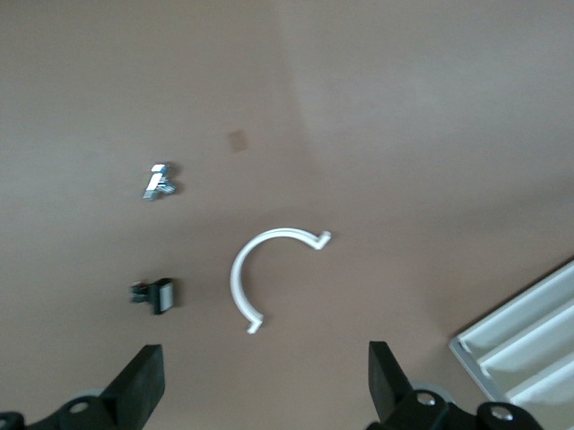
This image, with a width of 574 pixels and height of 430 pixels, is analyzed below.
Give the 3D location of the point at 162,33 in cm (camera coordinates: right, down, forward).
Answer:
(-18.0, -26.3, 48.9)

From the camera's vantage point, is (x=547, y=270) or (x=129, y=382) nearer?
(x=129, y=382)

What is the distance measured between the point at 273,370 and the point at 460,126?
481 millimetres

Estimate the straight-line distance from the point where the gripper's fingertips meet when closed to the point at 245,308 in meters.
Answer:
0.386

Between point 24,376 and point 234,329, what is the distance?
14.70 inches

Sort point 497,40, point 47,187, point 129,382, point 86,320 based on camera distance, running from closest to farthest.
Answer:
1. point 129,382
2. point 497,40
3. point 47,187
4. point 86,320

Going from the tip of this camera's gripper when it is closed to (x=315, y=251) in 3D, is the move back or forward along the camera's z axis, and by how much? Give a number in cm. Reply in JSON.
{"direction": "forward", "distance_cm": 37.6}

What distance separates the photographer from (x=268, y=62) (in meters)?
0.493

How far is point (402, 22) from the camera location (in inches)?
18.90

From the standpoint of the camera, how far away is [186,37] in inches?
19.26

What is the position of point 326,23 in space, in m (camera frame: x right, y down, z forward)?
(0.051, -0.273, 0.482)

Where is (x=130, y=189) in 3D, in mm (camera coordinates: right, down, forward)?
(-244, -45, 529)

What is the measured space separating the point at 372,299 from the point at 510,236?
0.232 m

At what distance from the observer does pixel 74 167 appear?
0.525 metres

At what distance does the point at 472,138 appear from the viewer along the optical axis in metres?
0.505

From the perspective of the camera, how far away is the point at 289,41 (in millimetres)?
487

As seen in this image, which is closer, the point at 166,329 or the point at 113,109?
the point at 113,109

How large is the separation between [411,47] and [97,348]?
26.79 inches

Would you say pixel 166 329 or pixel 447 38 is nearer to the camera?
pixel 447 38

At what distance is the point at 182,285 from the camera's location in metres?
0.554

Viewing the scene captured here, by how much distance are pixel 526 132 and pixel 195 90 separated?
48.5 cm

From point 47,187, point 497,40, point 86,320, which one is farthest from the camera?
point 86,320

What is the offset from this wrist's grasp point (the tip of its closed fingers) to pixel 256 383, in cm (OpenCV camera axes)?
(-4.5, 21.6, 41.8)

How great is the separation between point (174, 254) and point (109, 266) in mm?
108

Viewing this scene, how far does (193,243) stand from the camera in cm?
54.2

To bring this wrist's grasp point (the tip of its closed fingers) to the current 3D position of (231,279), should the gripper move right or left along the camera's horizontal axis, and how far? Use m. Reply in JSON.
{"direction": "left", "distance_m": 0.079}

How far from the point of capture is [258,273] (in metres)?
0.548
